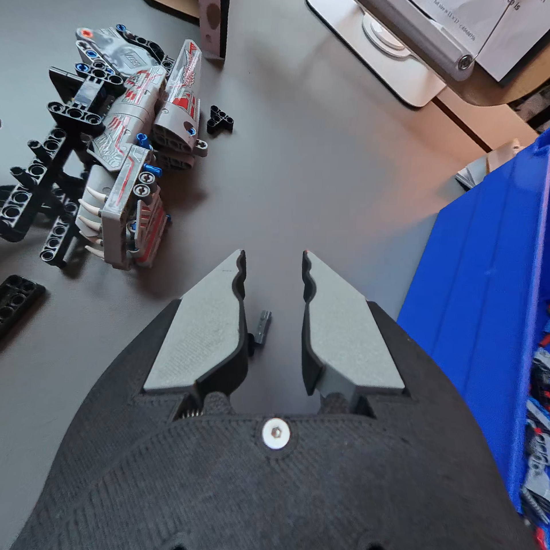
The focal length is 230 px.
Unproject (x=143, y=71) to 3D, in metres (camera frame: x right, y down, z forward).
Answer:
(-0.080, -0.124, 0.141)

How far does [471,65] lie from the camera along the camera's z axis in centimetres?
23.3

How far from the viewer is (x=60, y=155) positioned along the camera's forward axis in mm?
120

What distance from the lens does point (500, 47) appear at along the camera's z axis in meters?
0.23

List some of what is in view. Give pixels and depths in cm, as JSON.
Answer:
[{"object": "blue bin", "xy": [482, 297], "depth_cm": 14.2}, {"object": "small grey pin", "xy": [263, 326], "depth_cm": 16.6}, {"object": "table", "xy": [312, 178], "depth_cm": 22.9}]

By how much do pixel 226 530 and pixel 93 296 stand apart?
15.4cm

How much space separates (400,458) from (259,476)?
2.8 cm

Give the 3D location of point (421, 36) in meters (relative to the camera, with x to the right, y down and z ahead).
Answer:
(0.148, -0.241, 0.233)

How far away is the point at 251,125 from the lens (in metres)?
0.22

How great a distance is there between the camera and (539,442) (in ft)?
0.67

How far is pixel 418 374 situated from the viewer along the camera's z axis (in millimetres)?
66

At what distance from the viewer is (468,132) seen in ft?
1.14

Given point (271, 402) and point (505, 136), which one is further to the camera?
point (505, 136)

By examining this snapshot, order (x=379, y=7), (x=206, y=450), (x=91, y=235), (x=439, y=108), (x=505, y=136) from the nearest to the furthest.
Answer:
(x=206, y=450)
(x=91, y=235)
(x=379, y=7)
(x=439, y=108)
(x=505, y=136)

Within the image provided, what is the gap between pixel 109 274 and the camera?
0.15 meters

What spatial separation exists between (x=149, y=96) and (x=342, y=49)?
31.0cm

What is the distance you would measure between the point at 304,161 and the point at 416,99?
229 mm

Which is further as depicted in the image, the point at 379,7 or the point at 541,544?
the point at 379,7
